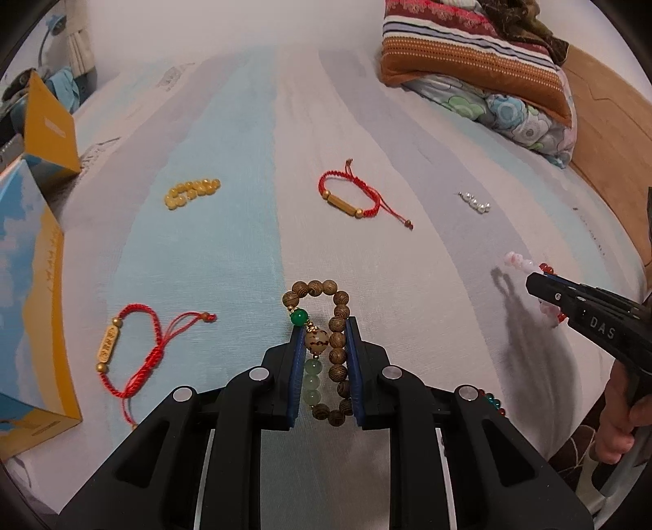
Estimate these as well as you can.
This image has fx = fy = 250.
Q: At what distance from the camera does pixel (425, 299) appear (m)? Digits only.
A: 0.184
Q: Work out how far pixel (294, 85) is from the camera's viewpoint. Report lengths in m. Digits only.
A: 0.499
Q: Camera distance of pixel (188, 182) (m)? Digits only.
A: 0.228
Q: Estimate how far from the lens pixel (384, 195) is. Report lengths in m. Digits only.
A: 0.251
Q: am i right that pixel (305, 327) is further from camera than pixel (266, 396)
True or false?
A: True
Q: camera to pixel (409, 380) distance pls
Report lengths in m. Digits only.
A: 0.071
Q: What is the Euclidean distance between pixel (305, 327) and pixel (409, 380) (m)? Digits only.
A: 0.058
